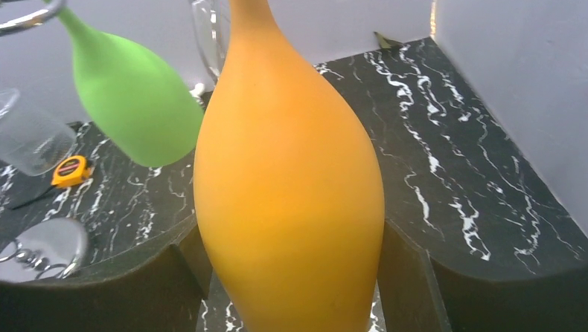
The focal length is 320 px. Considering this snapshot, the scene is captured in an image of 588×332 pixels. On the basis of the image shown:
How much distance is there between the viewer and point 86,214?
515 millimetres

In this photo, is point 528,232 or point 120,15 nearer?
point 528,232

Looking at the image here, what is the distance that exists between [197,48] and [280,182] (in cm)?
58.8

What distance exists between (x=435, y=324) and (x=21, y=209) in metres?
0.696

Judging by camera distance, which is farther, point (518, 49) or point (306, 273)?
point (518, 49)

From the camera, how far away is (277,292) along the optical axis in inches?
3.83

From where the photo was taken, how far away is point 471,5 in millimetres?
466

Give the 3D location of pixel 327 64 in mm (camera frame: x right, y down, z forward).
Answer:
(67, -200, 636)

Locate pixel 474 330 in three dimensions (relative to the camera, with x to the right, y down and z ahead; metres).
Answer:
(0.034, 0.031, 0.059)

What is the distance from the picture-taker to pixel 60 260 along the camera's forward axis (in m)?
0.442

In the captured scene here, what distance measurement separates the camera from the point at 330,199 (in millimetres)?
90

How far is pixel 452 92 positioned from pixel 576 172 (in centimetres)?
22.4

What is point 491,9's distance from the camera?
0.419 metres

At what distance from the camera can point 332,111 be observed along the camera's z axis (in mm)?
92

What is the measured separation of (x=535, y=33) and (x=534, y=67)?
37 mm

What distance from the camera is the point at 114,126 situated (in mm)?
247

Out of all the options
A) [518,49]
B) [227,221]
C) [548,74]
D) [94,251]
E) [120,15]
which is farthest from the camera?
[120,15]

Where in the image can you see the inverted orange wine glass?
[289,183]
